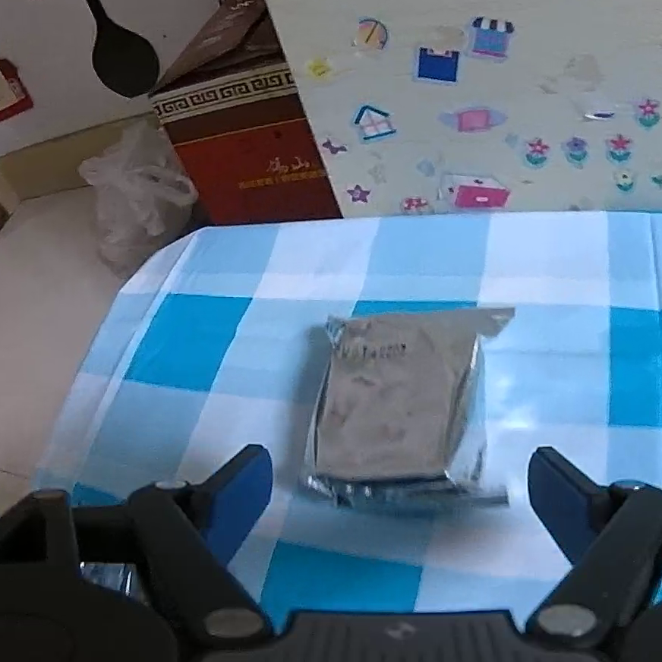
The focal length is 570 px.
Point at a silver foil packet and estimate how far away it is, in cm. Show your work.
Position in the image: (399, 405)
Edges: (315, 404), (485, 409)
Span in pixels = √((485 − 315)² + (409 − 404)²) = 170 px
Real span ≈ 5.7 cm
Distance from the camera = focal length × real span / span in pixels = 570 × 5.7 / 170 = 19.1 cm
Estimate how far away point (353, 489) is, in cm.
17.7
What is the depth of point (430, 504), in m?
0.182
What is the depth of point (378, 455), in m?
0.174
